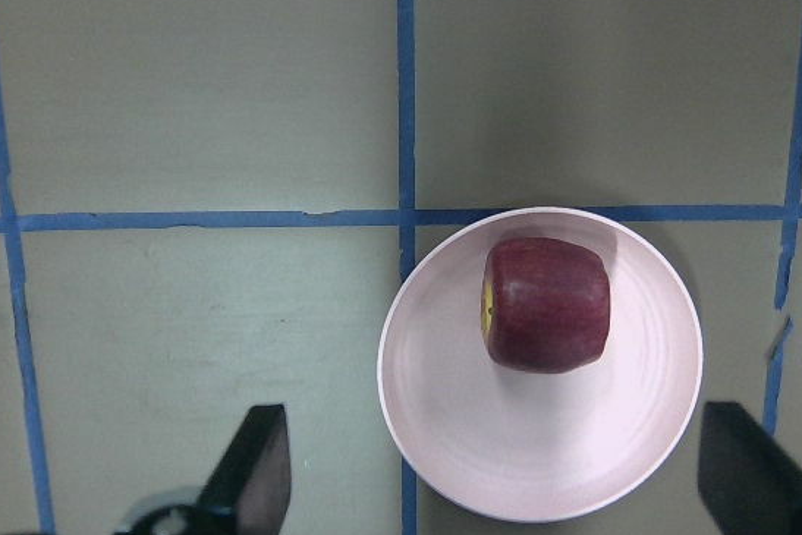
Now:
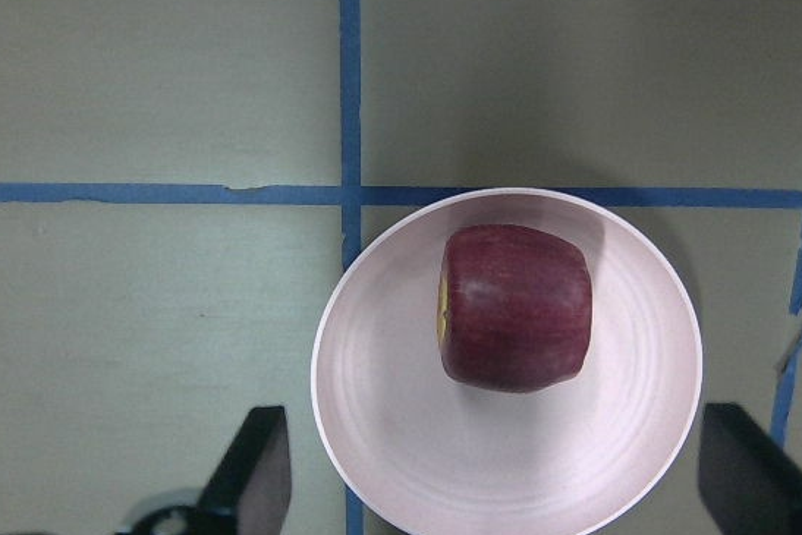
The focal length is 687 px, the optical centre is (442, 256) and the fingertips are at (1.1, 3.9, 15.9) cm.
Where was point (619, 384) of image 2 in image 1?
[633, 370]
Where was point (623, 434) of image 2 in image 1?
[638, 415]
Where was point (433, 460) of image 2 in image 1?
[477, 441]
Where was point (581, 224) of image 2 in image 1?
[598, 236]
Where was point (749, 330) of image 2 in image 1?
[741, 324]
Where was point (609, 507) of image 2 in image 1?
[627, 479]
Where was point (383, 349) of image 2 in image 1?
[434, 345]
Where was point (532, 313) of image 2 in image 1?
[563, 305]
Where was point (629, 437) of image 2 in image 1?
[643, 418]
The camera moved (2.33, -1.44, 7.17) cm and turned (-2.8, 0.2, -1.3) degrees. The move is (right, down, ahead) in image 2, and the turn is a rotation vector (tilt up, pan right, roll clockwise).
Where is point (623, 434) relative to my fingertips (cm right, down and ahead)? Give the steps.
In image 1: (638, 415)
Lens distortion: small
With the camera's turn undone = (638, 415) rotated by (2.8, -0.2, 1.3) degrees = (630, 384)
Shift in y = 384 - 434 = -50 px
Pixels from centre = 384 - 256 = 128 px
Depth = (focal length × move down - pixels from centre × move ahead) / shift = (687 × (-1.44) - 128 × 7.17) / (-50) = (-989.28 - 917.76) / (-50) = -1907.04 / (-50) = 38.1 cm
Right of the camera = (x - centre x) × depth / focal length = (623 - 442) × 38.1 / 687 = 10.0 cm
Down from the camera = (y - centre y) × depth / focal length = (434 - 256) × 38.1 / 687 = 9.9 cm
Offset = (right, down, depth) - fingertips = (10.0, 9.9, 38.1) - (1.1, 3.9, 15.9) = (8.9, 6.0, 22.2) cm
Is that point where the fingertips would close? no
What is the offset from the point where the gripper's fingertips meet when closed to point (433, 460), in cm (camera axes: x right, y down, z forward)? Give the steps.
In image 1: (477, 441)
Lens distortion: small
With the camera's turn undone = (477, 441) rotated by (2.8, -0.2, 1.3) degrees = (470, 406)
Shift in y = 406 - 460 = -54 px
Pixels from centre = 406 - 256 = 150 px
Depth = (focal length × move down - pixels from centre × move ahead) / shift = (687 × (-1.44) - 150 × 7.17) / (-54) = (-989.28 - 1075.5) / (-54) = -2064.78 / (-54) = 38.2 cm
Right of the camera = (x - centre x) × depth / focal length = (433 - 442) × 38.2 / 687 = -0.5 cm
Down from the camera = (y - centre y) × depth / focal length = (460 - 256) × 38.2 / 687 = 11.3 cm
Offset = (right, down, depth) - fingertips = (-0.5, 11.3, 38.2) - (1.1, 3.9, 15.9) = (-1.6, 7.4, 22.3) cm
Is that point where the fingertips would close? no
